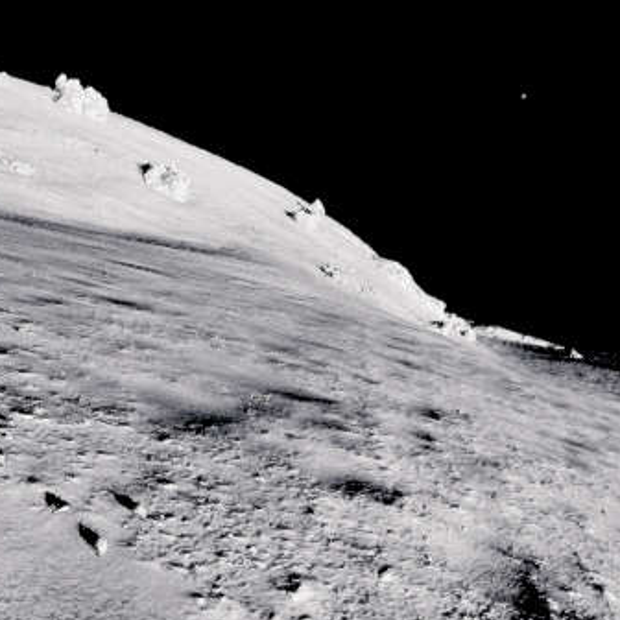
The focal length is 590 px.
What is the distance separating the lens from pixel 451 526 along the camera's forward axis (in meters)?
3.70

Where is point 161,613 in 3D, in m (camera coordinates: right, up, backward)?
(-0.49, -0.99, -1.91)

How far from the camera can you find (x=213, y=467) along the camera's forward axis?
3.22m

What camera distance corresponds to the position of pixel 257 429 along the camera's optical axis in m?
4.17

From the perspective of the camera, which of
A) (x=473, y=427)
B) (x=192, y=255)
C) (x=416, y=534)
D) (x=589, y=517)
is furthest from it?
(x=192, y=255)

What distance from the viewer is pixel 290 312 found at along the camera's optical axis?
13282 mm

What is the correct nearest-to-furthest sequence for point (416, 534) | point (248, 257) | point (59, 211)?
1. point (416, 534)
2. point (59, 211)
3. point (248, 257)

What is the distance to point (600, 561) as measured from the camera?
13.8ft

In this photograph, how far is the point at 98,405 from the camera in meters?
3.57

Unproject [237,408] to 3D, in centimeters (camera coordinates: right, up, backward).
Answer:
(-57, -76, -450)

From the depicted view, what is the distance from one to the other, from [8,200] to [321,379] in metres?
36.8

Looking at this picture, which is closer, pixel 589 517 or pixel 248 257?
pixel 589 517

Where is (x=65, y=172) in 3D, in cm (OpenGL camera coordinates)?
(-2200, 1228, -5181)

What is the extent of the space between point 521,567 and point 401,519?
748 millimetres

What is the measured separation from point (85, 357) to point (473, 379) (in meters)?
10.1

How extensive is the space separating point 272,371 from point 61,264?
4.85 metres

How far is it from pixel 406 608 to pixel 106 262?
1039 cm

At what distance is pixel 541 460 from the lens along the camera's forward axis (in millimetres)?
7037

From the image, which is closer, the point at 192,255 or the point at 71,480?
the point at 71,480

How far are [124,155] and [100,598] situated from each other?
71.6 m

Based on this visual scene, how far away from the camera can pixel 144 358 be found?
5058 millimetres

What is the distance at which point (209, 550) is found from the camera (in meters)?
2.38

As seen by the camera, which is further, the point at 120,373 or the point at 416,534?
the point at 120,373
